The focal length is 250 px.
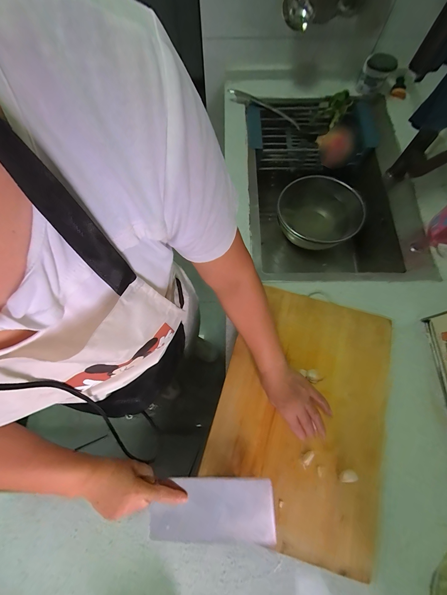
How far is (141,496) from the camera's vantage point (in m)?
0.38

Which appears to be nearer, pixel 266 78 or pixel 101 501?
pixel 101 501

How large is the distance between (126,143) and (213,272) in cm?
21.5

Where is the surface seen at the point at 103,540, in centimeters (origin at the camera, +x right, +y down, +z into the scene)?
(-21.1, 42.8, 43.2)

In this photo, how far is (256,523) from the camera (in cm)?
37.2

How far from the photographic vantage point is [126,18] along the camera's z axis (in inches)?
5.13

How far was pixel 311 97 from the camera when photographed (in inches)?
32.04

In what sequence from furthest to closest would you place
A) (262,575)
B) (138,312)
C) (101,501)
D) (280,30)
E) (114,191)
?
(280,30) → (262,575) → (101,501) → (138,312) → (114,191)

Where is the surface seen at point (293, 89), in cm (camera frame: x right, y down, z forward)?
(23.0, -68.5, 80.6)

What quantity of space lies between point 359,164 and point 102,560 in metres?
1.10

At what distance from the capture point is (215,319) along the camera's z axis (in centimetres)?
140.7

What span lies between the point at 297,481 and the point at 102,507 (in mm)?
325

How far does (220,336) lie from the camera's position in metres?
1.41

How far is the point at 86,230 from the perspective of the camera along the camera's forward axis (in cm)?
16.7

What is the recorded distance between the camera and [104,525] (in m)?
0.44

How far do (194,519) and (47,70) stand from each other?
0.54 meters

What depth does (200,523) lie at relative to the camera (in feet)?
1.27

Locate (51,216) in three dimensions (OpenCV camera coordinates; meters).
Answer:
(-0.107, -0.050, 0.153)

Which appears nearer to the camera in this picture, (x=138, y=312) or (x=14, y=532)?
(x=138, y=312)

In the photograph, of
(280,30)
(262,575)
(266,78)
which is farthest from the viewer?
(266,78)

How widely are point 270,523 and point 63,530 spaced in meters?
0.37

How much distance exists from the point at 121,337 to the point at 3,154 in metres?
0.16
